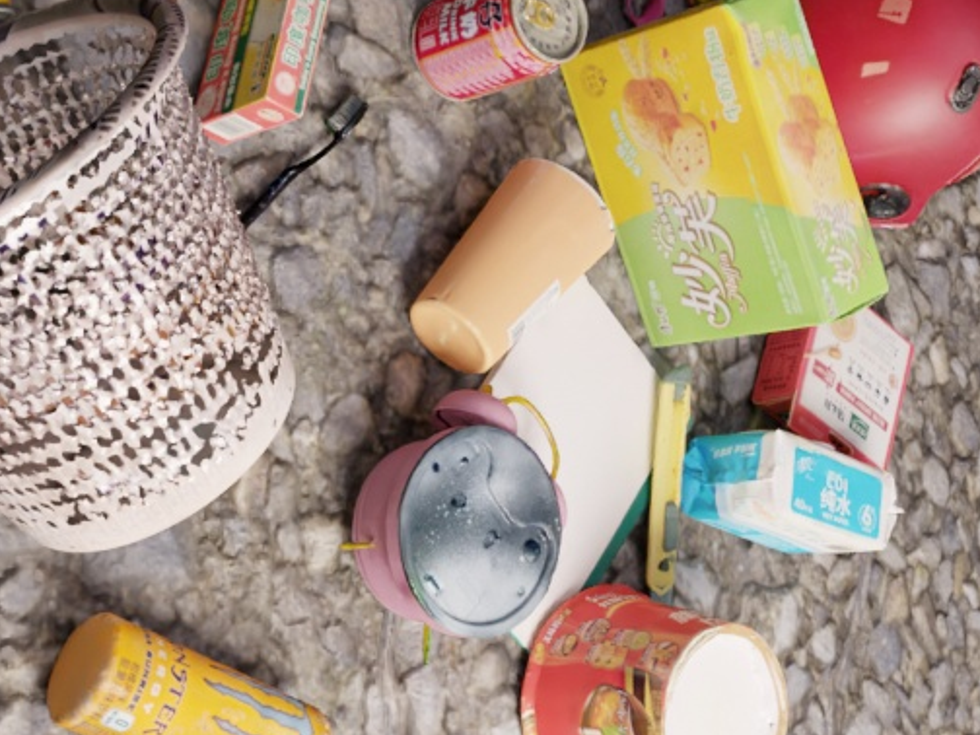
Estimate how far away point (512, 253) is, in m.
1.030
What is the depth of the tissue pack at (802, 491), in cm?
119.2
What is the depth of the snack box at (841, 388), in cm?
127.3
